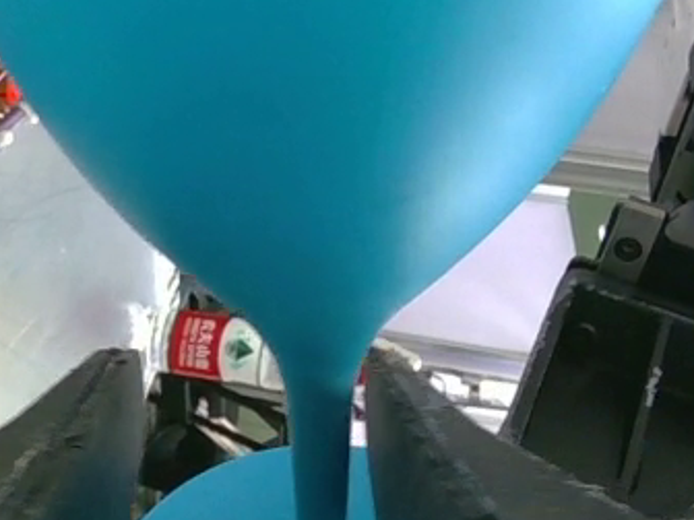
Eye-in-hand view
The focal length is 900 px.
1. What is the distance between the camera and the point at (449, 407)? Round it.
4 inches
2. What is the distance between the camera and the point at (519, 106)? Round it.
4 inches
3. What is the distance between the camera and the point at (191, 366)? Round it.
34 inches
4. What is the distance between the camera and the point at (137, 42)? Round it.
3 inches
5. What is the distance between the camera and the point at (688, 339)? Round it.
8 inches
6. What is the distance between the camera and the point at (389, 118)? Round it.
3 inches
